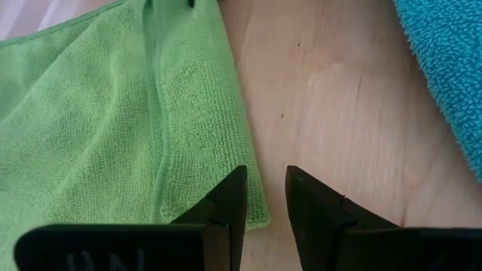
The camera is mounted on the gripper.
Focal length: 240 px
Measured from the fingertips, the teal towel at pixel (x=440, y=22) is 9.8 centimetres away.
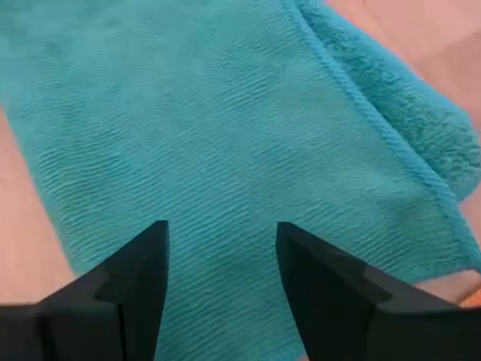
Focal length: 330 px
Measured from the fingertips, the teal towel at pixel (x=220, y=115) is 5.1 centimetres away.
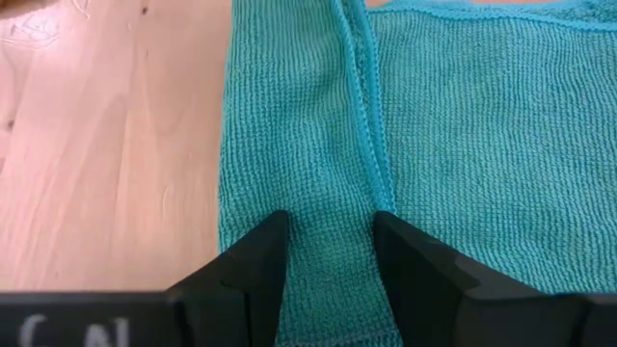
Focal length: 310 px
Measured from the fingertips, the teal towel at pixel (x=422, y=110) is 5.5 centimetres away.
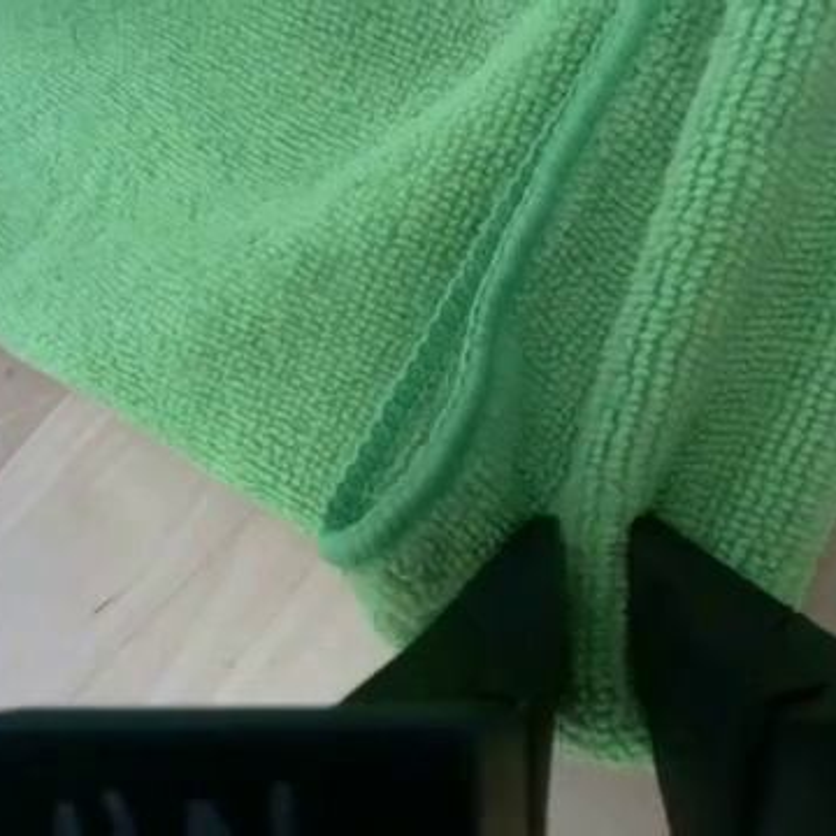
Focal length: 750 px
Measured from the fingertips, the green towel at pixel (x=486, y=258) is 4.7 centimetres away.
